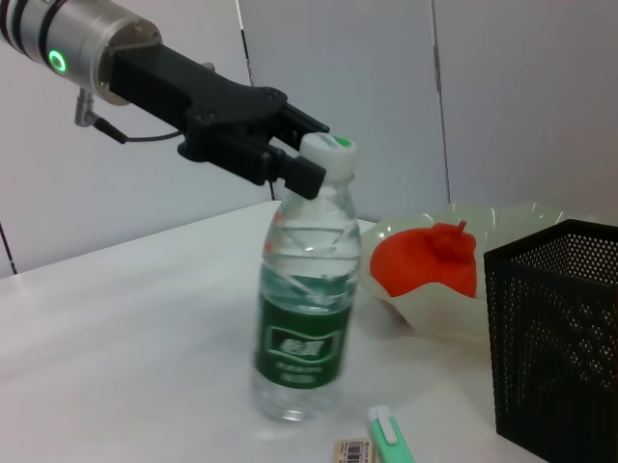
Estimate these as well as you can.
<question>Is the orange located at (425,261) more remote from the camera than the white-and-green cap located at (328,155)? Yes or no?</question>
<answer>Yes</answer>
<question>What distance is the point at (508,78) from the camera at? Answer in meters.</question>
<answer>0.541 meters</answer>
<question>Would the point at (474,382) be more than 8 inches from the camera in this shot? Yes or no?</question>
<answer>Yes</answer>
